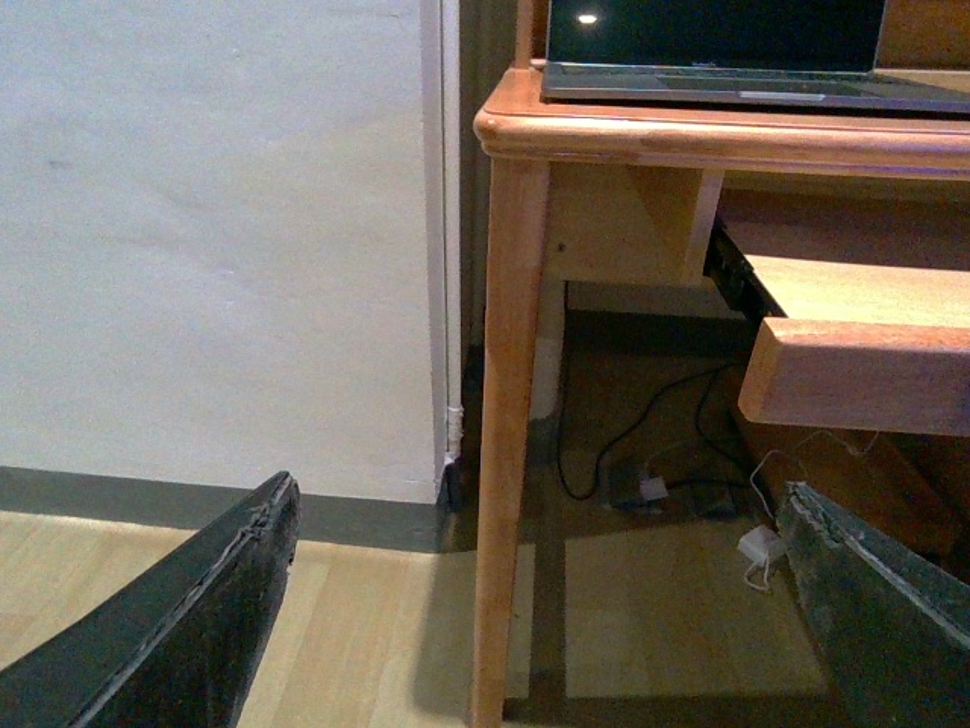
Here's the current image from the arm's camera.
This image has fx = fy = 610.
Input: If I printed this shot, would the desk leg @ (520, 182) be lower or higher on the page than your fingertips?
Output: higher
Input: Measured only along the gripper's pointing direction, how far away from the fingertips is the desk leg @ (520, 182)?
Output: about 32.5 cm
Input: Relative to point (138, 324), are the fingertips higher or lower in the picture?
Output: lower
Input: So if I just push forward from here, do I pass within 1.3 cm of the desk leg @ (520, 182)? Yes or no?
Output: no
